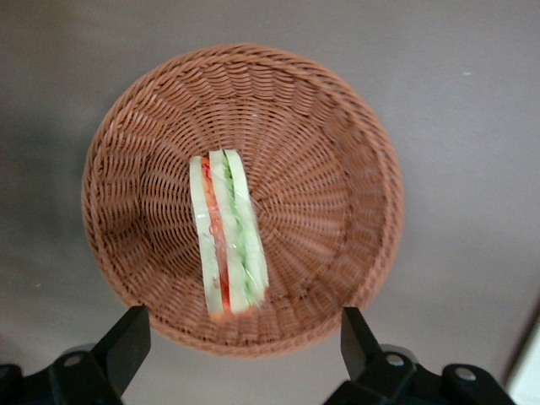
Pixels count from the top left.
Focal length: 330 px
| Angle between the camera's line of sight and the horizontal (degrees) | 78° |
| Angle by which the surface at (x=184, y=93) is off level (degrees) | 61° |
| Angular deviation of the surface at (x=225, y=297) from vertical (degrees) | 61° |
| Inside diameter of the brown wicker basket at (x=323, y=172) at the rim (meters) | 0.272 m |
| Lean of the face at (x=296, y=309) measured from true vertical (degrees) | 32° |
